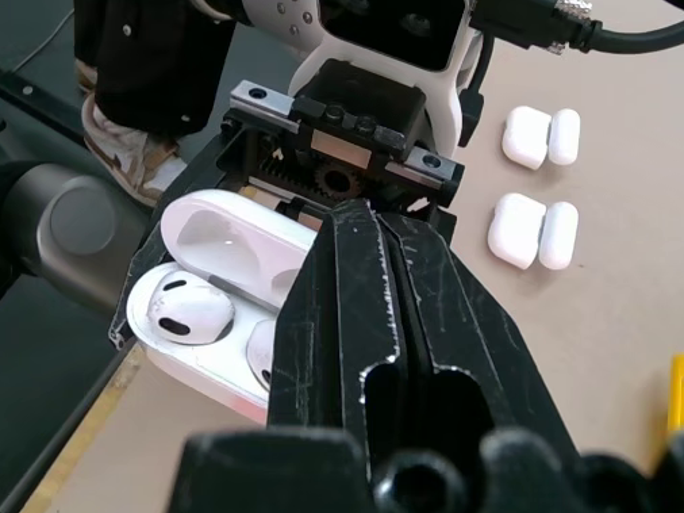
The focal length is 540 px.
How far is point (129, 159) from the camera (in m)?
0.893
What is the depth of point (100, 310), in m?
0.442
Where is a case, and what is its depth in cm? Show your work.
Position in the image: (216, 274)
Opposite edges: (186, 383), (260, 204)
Size in pixels = √((260 - 186)² + (383 - 204)²) = 194 px
Physical size ≈ 4.0 cm
Distance from the camera = focal length × physical size / size in pixels = 540 × 4.0 / 194 = 11.1 cm
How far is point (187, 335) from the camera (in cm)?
10.7
